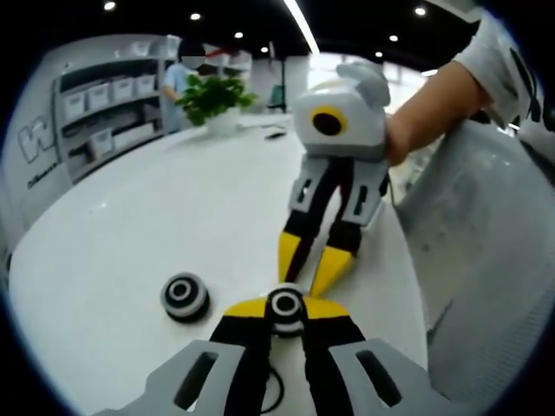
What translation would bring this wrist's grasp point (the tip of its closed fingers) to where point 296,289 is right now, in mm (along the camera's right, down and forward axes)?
(7, -1, 17)

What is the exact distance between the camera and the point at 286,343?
0.360 ft

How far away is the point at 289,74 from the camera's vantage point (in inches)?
157.73

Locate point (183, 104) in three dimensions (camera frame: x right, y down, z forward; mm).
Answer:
(-414, -456, 594)

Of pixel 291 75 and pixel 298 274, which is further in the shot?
pixel 291 75

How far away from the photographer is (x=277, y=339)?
0.11m

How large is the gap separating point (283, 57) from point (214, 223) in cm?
215.9

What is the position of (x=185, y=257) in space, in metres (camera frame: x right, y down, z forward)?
(-0.105, 0.048, 0.176)

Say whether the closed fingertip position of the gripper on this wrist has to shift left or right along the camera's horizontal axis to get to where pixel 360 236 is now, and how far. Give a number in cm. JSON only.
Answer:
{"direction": "right", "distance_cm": 5.4}

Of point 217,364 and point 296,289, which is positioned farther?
point 296,289

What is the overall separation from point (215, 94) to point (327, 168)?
69.5 cm

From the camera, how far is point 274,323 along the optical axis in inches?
4.40

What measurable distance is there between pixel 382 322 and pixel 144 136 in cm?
275.4

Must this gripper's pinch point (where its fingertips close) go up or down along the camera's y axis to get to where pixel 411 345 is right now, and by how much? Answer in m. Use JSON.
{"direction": "down", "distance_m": 0.048}

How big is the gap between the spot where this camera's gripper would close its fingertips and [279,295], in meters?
0.01

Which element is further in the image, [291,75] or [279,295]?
[291,75]

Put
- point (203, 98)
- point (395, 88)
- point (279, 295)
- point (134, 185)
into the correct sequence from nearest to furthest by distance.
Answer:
point (279, 295)
point (134, 185)
point (203, 98)
point (395, 88)

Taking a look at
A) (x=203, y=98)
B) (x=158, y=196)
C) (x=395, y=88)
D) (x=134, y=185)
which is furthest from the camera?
(x=395, y=88)

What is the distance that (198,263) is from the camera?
0.559 feet

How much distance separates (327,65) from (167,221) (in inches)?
211.30

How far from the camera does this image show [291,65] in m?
3.86

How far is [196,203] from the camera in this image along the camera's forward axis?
267 mm

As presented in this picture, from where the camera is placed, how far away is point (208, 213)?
0.24 m

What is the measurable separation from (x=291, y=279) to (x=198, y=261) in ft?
0.32

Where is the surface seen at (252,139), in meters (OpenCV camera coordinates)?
(-0.108, -0.267, 0.629)

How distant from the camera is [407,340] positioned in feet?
0.32

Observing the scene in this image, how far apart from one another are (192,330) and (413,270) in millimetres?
218
